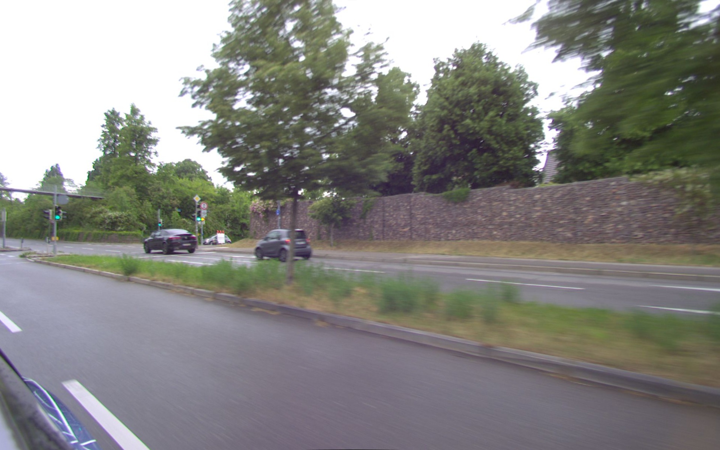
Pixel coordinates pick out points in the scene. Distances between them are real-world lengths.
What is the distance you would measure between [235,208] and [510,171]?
43977 mm

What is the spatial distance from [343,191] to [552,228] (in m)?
13.9

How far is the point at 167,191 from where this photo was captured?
182ft

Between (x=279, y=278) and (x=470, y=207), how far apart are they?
14481 millimetres

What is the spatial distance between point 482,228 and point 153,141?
56.5 metres

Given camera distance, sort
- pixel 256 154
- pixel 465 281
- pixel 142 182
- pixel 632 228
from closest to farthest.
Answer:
1. pixel 256 154
2. pixel 465 281
3. pixel 632 228
4. pixel 142 182

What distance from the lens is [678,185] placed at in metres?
15.0

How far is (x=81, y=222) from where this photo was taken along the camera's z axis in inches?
2003

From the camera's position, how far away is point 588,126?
5524mm

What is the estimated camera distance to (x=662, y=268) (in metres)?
12.3

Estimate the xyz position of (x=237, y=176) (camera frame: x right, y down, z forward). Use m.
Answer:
(-2.40, -0.94, 7.69)

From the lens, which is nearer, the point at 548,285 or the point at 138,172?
the point at 548,285

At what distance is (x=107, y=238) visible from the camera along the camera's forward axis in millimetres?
45319

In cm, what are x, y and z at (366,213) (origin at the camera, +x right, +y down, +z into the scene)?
(81, -66, 2520)

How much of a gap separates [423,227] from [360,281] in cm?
1481

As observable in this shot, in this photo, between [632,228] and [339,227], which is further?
[339,227]

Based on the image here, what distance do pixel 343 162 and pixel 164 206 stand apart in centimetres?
5248

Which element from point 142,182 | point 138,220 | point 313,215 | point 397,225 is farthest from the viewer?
point 142,182

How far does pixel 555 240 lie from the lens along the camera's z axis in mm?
18065

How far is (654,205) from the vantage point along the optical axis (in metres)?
15.6

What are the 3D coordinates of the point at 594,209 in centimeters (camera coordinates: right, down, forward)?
(1094, -61, 1704)

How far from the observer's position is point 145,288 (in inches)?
401

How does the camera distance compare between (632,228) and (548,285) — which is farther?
(632,228)
